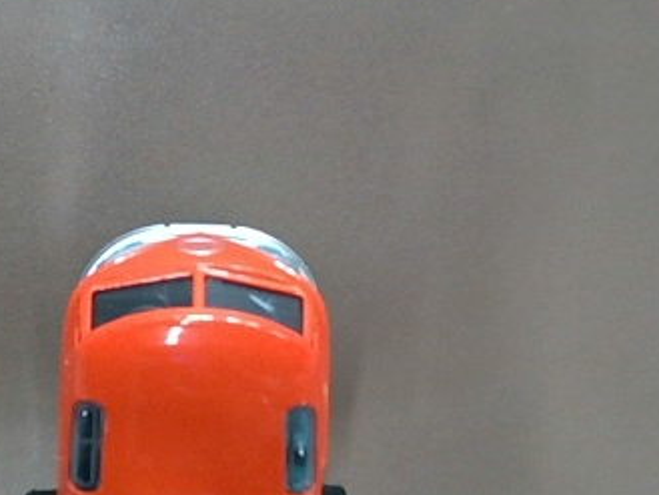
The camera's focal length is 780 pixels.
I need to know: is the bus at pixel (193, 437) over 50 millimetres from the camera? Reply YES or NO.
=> YES
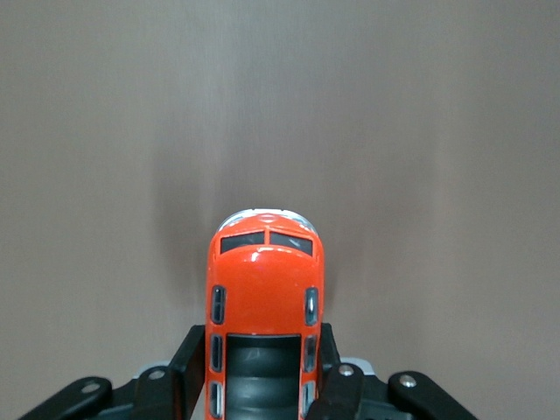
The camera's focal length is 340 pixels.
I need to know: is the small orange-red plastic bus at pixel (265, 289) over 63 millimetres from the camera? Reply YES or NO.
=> YES
